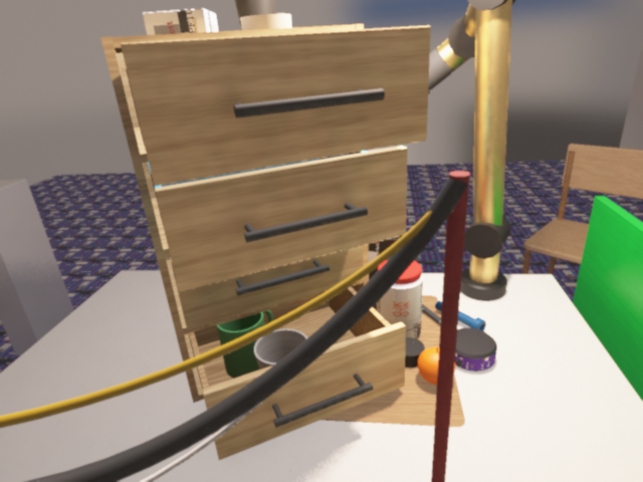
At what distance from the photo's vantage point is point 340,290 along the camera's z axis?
0.24 m

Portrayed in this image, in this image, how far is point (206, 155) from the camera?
0.40 meters

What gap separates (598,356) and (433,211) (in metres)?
0.68

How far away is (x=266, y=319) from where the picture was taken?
86.3 centimetres

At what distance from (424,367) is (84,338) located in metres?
0.70

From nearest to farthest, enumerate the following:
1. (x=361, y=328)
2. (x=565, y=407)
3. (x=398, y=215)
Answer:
(x=398, y=215)
(x=565, y=407)
(x=361, y=328)

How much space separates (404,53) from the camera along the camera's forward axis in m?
0.45

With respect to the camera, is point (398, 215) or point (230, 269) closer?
point (230, 269)

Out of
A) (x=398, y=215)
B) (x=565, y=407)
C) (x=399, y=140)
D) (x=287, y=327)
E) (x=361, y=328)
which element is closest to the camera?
(x=399, y=140)

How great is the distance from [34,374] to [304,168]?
0.70 meters

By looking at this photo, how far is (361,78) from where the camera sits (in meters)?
0.44

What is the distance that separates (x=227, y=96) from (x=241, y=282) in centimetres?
31.7

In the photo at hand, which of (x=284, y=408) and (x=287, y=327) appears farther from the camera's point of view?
(x=287, y=327)

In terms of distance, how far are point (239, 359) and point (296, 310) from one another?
514 millimetres

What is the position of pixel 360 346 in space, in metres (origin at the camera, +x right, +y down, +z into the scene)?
(0.057, 0.155, 0.619)

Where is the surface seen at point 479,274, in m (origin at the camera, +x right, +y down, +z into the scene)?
(0.345, 0.073, 0.922)

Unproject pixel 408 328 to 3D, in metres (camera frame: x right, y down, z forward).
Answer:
(0.162, 0.164, 0.791)

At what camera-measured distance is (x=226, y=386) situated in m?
0.55

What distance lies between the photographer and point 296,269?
26.85 inches

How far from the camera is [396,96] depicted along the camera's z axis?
1.509ft

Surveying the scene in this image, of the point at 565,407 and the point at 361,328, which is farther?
the point at 361,328

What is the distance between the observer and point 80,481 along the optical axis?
0.21 meters
